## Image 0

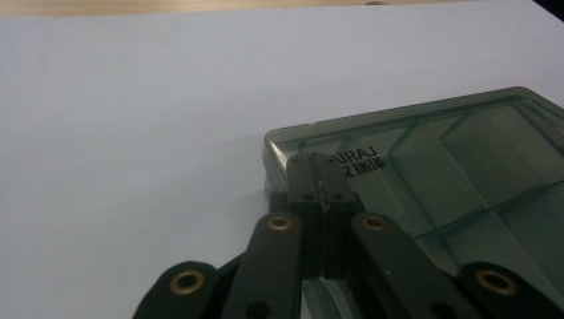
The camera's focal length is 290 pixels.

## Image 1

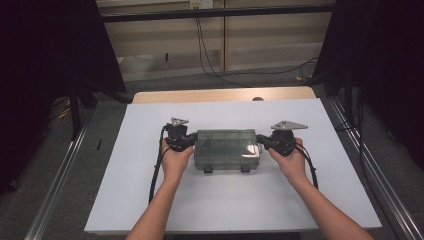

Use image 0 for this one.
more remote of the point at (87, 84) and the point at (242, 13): point at (242, 13)
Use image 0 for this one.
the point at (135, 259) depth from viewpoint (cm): 14
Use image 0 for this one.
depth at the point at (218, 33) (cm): 25
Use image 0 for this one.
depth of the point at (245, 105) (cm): 21
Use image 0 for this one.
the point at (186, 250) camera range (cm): 15
